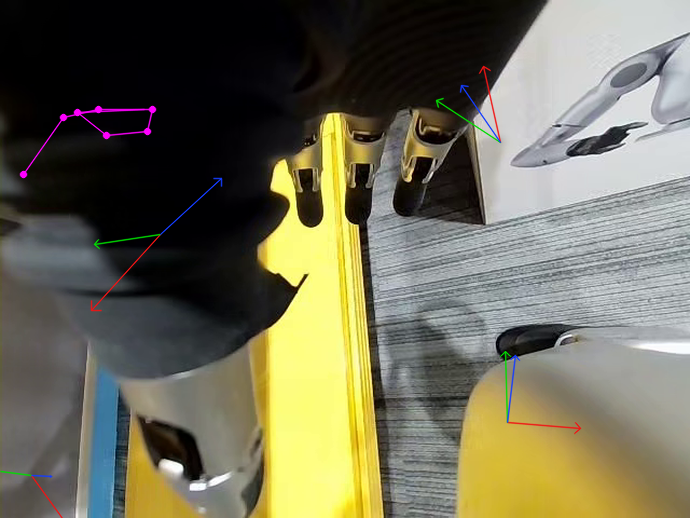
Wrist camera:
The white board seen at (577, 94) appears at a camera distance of 257 millimetres.
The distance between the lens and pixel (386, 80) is 61 millimetres.
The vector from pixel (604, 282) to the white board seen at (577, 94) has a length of 324 millimetres.
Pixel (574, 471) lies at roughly 116 millimetres from the camera.
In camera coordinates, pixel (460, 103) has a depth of 70 millimetres.
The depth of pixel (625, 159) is 374 millimetres.
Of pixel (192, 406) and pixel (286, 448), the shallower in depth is pixel (192, 406).
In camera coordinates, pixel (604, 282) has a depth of 465 millimetres.
